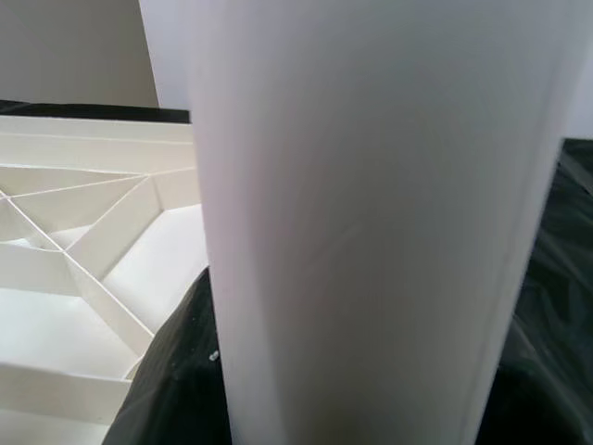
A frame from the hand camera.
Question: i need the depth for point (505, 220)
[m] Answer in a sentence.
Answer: Relative to the camera, point (505, 220) sits at a depth of 0.053 m.

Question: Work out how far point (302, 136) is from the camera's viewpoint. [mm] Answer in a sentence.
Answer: Measured from the camera, point (302, 136) is 47 mm away.

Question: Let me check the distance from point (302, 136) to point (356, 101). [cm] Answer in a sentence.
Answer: The real-world distance between point (302, 136) and point (356, 101) is approximately 0.8 cm.

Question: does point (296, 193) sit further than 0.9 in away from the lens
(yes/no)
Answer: Yes.

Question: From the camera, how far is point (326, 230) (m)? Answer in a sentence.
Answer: Point (326, 230) lies at roughly 0.051 m from the camera.

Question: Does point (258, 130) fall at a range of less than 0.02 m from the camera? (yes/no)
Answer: No.

